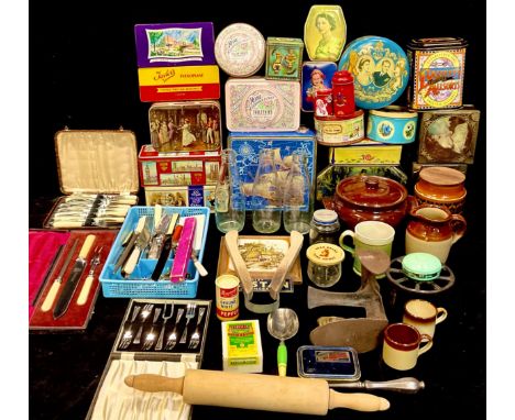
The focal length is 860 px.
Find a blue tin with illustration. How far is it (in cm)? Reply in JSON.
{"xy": [282, 154], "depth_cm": 211.2}
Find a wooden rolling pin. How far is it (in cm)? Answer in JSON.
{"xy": [256, 391], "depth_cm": 156.0}
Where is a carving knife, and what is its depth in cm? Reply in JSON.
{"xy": [74, 278], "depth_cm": 187.4}
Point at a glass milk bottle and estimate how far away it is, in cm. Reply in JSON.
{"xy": [266, 194], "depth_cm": 213.2}
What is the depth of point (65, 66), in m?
2.117
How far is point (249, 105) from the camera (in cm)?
207.3
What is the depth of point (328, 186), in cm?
217.5
